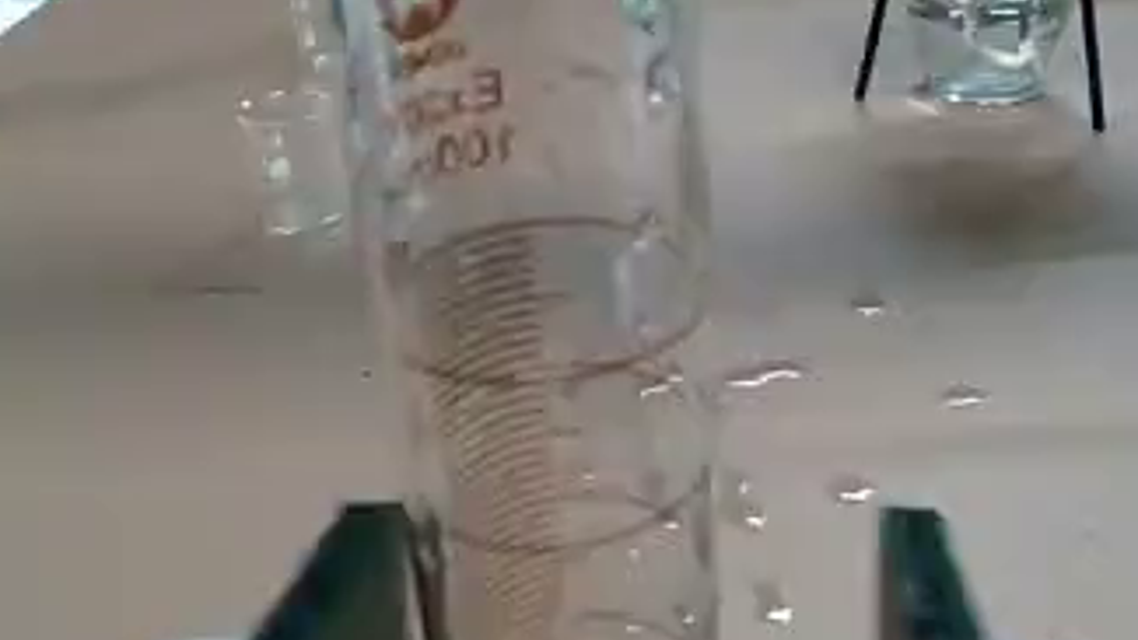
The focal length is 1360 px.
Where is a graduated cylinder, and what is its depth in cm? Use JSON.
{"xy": [505, 204], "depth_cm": 11.9}
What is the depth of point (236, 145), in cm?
63.3
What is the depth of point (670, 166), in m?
0.123
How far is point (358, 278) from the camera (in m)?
0.509
